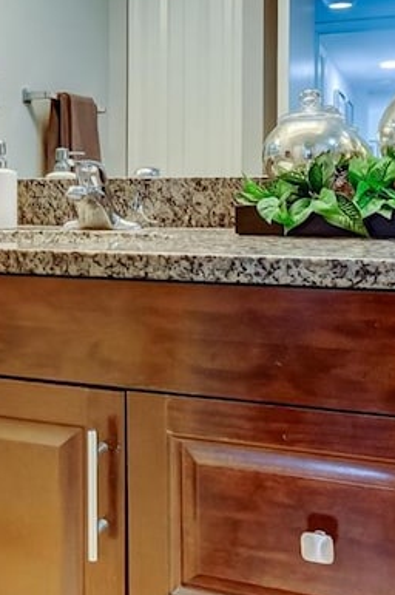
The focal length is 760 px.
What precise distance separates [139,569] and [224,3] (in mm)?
1037

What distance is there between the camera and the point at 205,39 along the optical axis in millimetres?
1473

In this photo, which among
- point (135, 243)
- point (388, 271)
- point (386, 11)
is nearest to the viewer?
point (388, 271)

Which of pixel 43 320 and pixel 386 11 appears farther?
pixel 386 11

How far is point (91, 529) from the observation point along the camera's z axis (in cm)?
91

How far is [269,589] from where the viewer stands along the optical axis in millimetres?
875

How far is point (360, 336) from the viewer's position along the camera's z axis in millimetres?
809

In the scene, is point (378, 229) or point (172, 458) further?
point (378, 229)

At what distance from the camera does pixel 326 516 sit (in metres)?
0.84

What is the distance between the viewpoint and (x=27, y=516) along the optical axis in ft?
3.09

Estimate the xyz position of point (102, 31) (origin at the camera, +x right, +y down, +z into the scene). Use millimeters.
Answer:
(-195, -551, 1518)

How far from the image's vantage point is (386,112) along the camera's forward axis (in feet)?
4.52

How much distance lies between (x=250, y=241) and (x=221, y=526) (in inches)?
18.0

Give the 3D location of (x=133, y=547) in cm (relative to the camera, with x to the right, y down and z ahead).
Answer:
(-8, 28, 91)

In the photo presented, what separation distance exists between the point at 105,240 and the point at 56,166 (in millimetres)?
382

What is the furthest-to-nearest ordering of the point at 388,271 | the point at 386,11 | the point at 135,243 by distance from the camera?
the point at 386,11 > the point at 135,243 > the point at 388,271

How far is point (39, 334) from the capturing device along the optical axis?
0.91m

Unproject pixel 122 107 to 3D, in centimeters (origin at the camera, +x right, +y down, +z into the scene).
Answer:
(-15, -39, 152)

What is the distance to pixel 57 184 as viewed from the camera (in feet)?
5.25

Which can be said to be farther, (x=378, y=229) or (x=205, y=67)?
(x=205, y=67)

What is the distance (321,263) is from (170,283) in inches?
6.5

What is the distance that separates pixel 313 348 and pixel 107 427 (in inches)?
10.0

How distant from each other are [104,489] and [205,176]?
77cm
